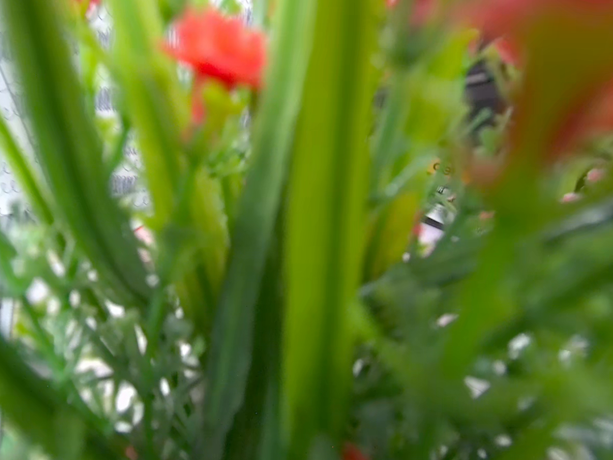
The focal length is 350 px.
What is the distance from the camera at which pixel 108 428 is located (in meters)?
0.08

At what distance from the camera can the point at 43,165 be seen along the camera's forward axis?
0.228 ft

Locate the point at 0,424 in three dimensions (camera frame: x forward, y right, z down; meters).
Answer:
(0.064, -0.067, 0.039)

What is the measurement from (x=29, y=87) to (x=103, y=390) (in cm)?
7.1

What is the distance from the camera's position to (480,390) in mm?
74

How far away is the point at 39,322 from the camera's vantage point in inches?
3.25

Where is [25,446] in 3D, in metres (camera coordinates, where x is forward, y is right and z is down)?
(0.062, -0.058, 0.042)

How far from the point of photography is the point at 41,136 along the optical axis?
6.7 centimetres

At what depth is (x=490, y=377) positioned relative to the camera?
0.07 m

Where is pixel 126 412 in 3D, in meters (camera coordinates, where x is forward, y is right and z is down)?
(0.085, -0.048, 0.046)

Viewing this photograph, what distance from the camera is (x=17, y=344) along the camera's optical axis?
6.6 centimetres

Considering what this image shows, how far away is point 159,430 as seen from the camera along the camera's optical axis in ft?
0.28

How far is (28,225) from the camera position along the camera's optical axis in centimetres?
8.5
